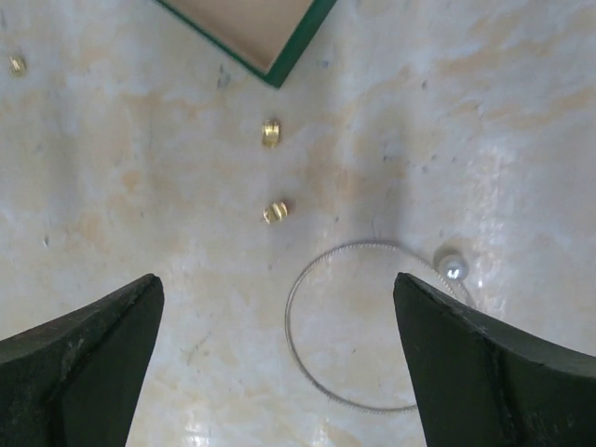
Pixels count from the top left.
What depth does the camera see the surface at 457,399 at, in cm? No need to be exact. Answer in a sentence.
The camera is separated from the surface at 457,399 by 10 cm.
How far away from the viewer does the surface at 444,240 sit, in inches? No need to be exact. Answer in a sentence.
The surface at 444,240 sits 9 in from the camera.
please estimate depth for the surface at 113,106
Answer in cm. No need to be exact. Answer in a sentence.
Along the camera's viewing axis, the surface at 113,106 is 25 cm out.
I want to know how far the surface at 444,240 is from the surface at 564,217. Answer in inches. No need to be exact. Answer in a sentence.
The segment joining the surface at 444,240 and the surface at 564,217 has a length of 2 in.
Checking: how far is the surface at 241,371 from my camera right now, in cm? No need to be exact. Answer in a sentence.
From the viewpoint of this photo, the surface at 241,371 is 26 cm away.
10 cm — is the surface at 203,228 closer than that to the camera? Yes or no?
no
